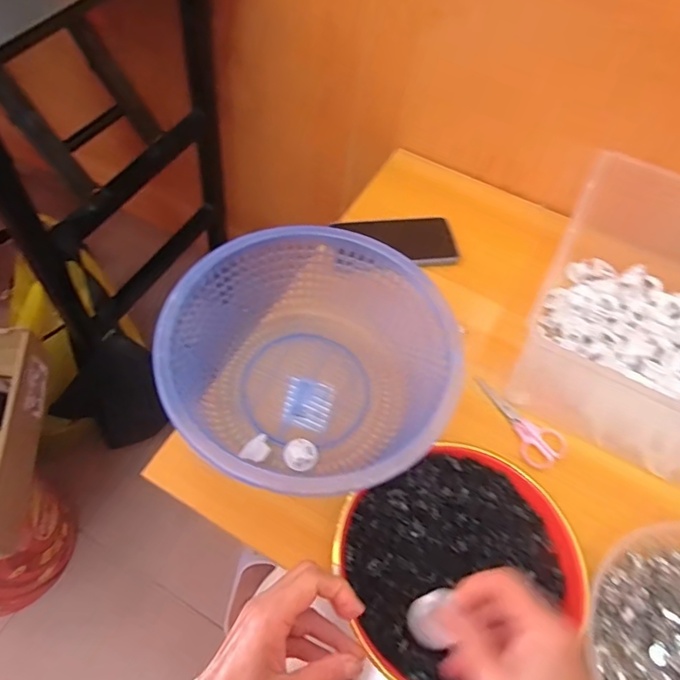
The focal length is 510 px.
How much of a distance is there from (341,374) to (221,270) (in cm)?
17.5

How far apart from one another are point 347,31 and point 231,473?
0.616 m

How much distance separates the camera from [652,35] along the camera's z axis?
578 millimetres

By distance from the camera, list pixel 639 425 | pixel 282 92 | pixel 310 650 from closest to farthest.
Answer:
pixel 310 650 < pixel 639 425 < pixel 282 92

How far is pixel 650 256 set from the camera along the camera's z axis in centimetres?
69.2

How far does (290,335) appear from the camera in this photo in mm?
587

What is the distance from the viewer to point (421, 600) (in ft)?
1.129

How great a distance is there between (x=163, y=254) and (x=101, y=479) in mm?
429

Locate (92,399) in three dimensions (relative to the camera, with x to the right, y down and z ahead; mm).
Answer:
(-453, 109, 890)

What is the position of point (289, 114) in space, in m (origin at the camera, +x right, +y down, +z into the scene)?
(-0.084, -0.367, 0.832)

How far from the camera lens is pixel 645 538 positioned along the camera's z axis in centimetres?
48.2

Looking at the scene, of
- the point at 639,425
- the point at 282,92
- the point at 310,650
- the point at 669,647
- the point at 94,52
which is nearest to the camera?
the point at 310,650

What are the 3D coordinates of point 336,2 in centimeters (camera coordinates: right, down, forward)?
(-0.7, -44.4, 68.4)

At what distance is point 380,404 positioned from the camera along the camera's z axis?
0.551 metres

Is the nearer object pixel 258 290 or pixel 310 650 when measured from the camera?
pixel 310 650

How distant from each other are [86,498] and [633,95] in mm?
1017

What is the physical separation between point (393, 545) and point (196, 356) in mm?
262

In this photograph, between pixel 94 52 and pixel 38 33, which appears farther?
pixel 94 52

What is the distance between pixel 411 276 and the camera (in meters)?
0.522

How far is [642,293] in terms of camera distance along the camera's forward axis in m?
0.634

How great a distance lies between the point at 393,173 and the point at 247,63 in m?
0.300

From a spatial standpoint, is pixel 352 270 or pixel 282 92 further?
pixel 282 92

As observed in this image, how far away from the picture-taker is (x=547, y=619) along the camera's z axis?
298 mm
